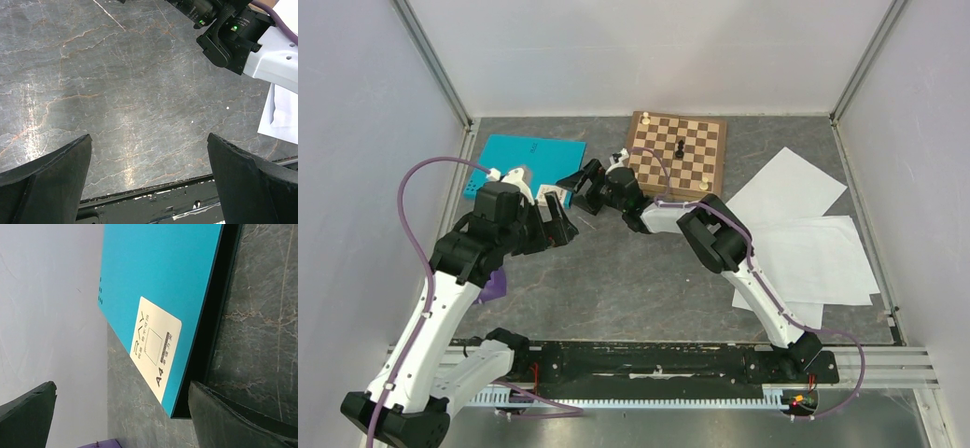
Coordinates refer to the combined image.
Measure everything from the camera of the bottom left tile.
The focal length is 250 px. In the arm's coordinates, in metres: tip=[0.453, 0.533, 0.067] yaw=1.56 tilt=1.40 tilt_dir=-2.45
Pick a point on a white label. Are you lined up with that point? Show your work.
White label: at (155, 348)
Where the gripper would land if lowered straight down: (168, 384)
Error right in the image ≈ -0.023 m
Error up in the image ≈ 0.023 m
Image right, in the arm's axes = (cos(yaw), sin(yaw)) = (cos(1.56), sin(1.56)) = (0.011, 1.000)
Image up, in the arm's axes = (-sin(yaw), cos(yaw)) = (-1.000, 0.011)
Move = error right × image right + error up × image up = -0.023 × (0.011, 1.000) + 0.023 × (-1.000, 0.011) = (-0.023, -0.023) m
New position = tip + move = (0.453, 0.533) + (-0.023, -0.023) = (0.430, 0.510) m
Length of the move = √((-0.023)² + (-0.023)²) = 0.033 m
Lined up (within 0.02 m)? 0.033 ≥ 0.02, so no
